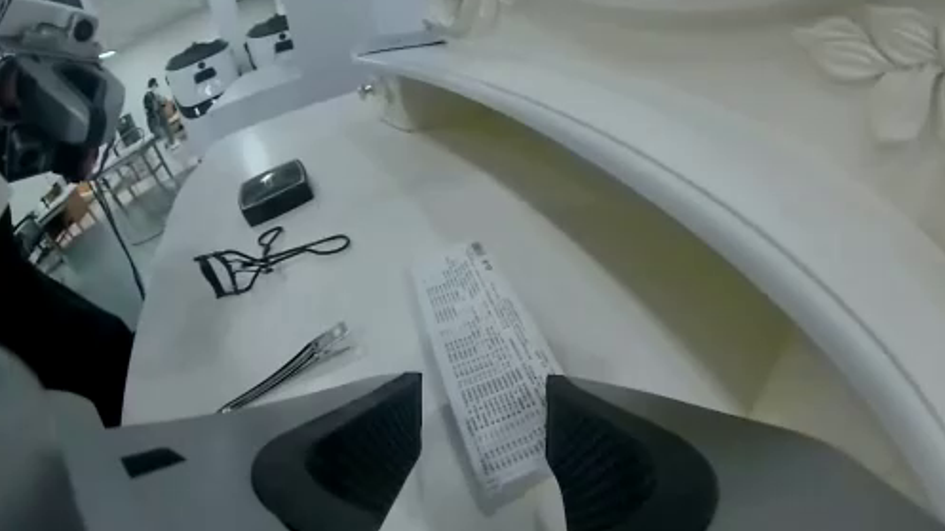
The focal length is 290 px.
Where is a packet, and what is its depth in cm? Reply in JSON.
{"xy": [480, 337], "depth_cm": 12.9}
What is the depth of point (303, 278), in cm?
16.7
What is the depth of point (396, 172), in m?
0.261
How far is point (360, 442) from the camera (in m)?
0.064
